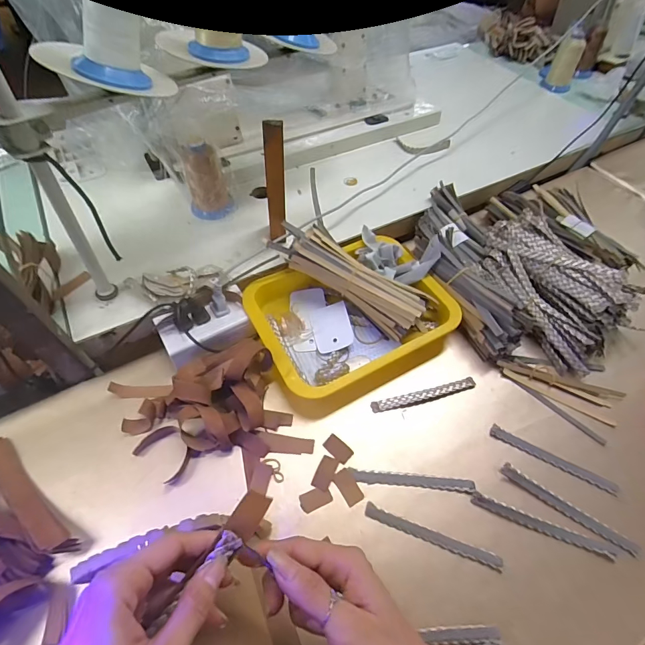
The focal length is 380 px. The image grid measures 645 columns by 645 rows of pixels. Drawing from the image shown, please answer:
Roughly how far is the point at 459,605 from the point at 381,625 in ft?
0.613

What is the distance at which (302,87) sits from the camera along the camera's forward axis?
0.801 m

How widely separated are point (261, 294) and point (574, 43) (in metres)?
0.947

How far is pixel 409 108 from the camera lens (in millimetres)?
788

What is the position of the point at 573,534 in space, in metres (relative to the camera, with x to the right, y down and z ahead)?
(0.260, 0.220, 0.395)

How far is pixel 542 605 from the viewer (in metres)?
0.360

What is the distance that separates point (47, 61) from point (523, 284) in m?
0.589

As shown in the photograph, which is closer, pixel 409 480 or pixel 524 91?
pixel 409 480

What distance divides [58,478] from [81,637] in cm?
27.8

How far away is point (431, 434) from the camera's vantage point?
1.493 feet

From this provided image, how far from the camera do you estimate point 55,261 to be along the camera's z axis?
531 millimetres

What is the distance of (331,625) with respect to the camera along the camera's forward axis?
8.79 inches

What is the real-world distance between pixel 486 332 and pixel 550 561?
0.834 ft

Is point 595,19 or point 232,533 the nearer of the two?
point 232,533

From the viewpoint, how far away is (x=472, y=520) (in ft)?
1.317

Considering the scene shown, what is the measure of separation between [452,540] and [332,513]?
0.411 feet

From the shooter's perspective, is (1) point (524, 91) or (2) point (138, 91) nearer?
(2) point (138, 91)

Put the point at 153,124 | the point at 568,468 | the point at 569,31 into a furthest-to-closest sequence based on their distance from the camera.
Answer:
1. the point at 569,31
2. the point at 153,124
3. the point at 568,468

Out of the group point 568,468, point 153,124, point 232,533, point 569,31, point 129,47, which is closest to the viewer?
point 232,533

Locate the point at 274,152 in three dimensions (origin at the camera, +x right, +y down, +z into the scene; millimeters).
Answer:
(-58, -205, 461)

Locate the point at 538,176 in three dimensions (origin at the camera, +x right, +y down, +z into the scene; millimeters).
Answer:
(418, -283, 738)

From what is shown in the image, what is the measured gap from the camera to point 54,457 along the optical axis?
429 millimetres

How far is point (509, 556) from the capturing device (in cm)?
38.2
